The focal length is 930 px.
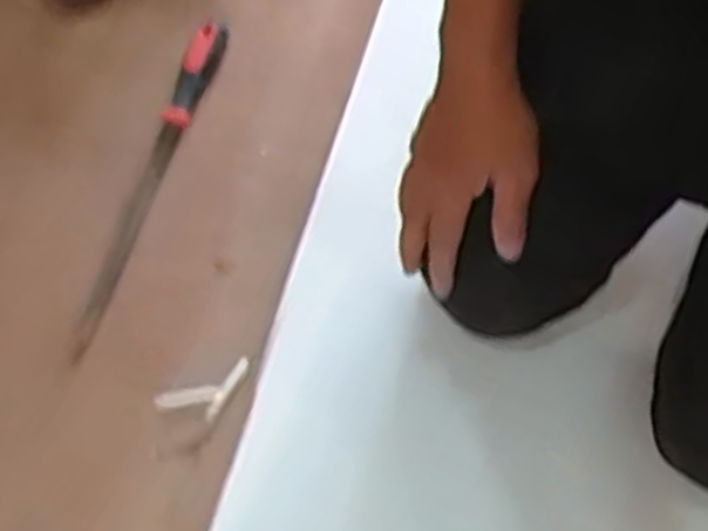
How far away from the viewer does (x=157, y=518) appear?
2.364 ft

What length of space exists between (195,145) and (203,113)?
31 millimetres

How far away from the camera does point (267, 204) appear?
0.819m

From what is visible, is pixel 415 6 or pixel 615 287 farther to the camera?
pixel 415 6

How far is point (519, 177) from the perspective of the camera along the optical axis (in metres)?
0.563

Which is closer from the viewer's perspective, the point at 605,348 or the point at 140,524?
the point at 605,348

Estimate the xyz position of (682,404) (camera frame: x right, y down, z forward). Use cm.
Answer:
(21.9, 9.3, 59.9)

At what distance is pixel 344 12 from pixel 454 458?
43.1 centimetres

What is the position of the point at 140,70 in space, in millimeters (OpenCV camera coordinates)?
(-182, -172, 841)

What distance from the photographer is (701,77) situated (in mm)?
551

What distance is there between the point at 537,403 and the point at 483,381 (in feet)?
0.137

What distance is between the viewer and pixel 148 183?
31.67 inches

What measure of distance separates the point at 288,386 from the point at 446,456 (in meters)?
0.139

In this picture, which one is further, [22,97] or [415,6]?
[22,97]

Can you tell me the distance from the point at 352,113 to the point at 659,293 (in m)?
0.305

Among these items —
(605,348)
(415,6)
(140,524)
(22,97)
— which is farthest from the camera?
(22,97)

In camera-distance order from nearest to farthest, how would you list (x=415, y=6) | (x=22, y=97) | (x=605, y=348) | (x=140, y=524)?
(x=605, y=348) → (x=140, y=524) → (x=415, y=6) → (x=22, y=97)

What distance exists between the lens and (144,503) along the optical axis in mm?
724

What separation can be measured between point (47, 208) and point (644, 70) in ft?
1.642

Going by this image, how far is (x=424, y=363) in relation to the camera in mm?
690

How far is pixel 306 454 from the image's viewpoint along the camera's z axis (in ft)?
2.271

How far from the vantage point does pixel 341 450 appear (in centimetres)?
68.4

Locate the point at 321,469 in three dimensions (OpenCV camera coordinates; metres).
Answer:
(-0.019, 0.142, 0.682)
